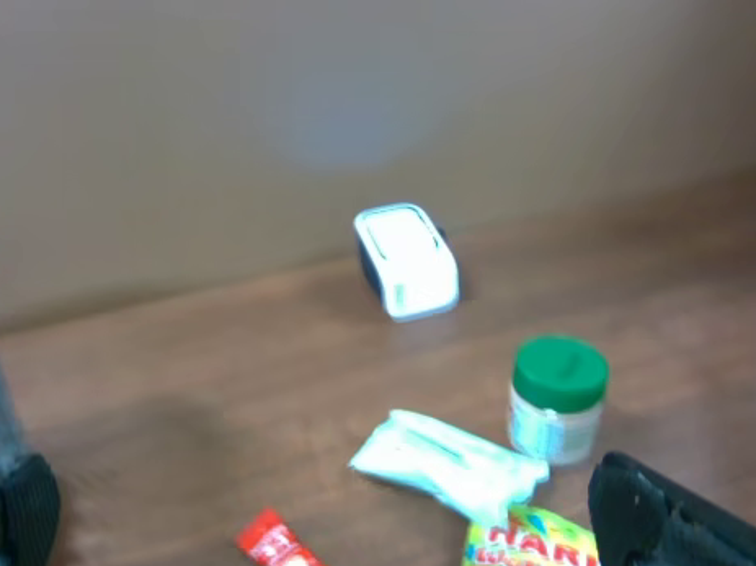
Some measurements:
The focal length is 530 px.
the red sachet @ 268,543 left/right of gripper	left
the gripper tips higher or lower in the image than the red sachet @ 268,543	higher
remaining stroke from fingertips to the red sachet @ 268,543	7.4 inches
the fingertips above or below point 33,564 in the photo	above
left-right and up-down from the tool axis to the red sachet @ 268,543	left by 1.7 inches and down by 10.0 inches
